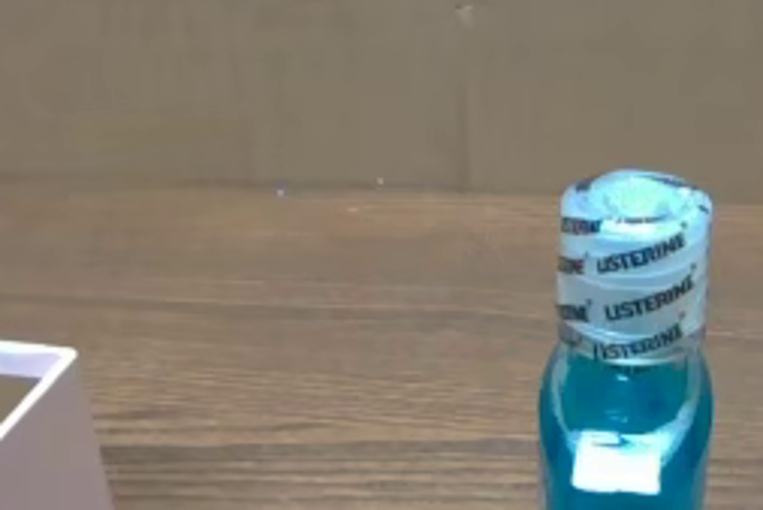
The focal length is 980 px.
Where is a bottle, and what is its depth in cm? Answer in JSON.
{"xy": [625, 378], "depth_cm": 19.7}
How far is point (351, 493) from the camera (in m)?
0.383
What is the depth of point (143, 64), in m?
0.636
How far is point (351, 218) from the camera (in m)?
0.610
